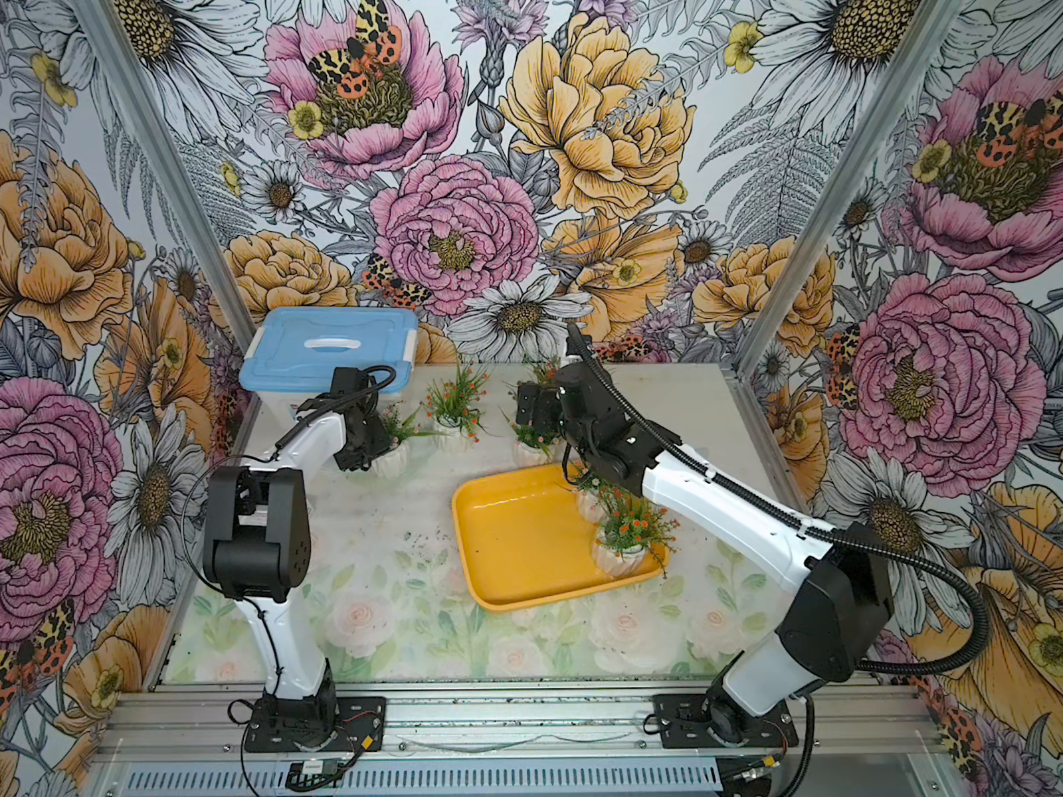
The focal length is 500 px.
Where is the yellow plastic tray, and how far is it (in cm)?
(523, 539), 94.7 cm
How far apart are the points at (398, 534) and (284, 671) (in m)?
0.368
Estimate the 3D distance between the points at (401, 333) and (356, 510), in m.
0.376
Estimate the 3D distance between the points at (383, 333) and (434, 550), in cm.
45.8
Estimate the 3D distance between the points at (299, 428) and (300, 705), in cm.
35.2
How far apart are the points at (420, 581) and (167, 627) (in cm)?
45.9
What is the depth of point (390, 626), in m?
0.854
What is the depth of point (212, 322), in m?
1.059
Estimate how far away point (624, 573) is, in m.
0.889
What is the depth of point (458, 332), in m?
1.208
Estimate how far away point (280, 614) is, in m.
0.553
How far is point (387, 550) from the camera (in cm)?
93.9
